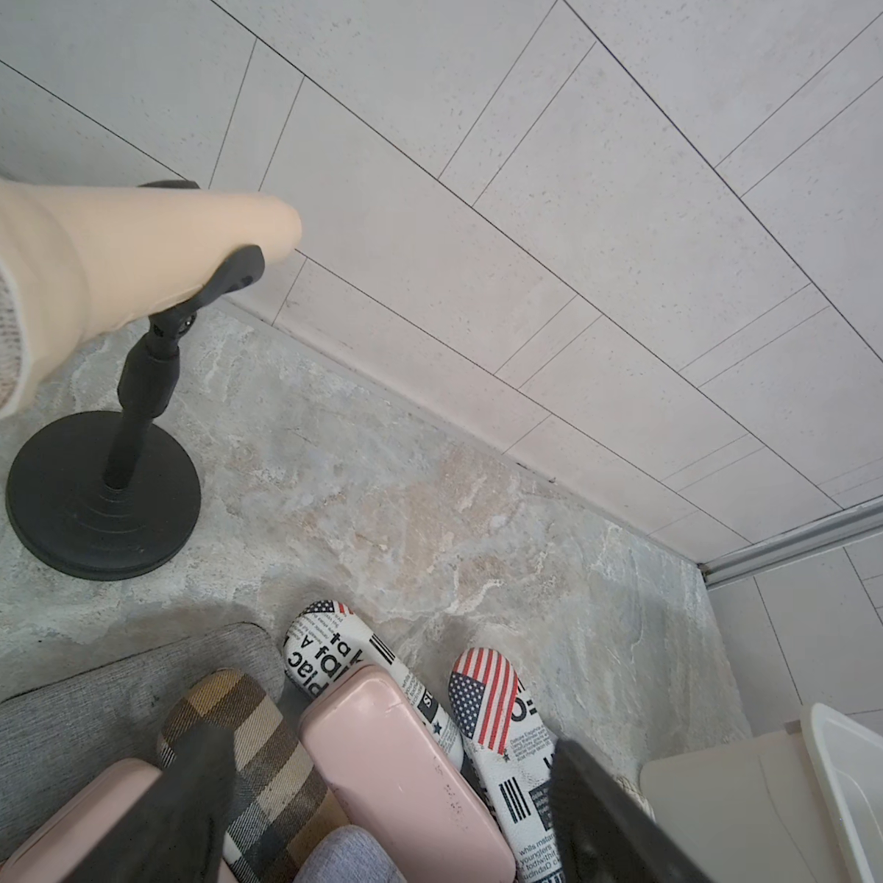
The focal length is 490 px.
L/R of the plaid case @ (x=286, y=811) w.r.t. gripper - left
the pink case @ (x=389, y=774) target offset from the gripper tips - left: 0.004m / down: 0.209m / forward: 0.128m
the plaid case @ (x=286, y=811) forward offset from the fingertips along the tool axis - 0.093m
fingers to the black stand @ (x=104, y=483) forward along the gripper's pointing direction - 0.215m
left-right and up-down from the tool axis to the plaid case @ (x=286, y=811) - left: 0.058m / down: 0.185m
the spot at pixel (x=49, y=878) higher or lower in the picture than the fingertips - lower
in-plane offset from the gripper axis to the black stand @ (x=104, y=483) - left: 0.187m / down: 0.065m
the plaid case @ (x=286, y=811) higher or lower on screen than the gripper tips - lower
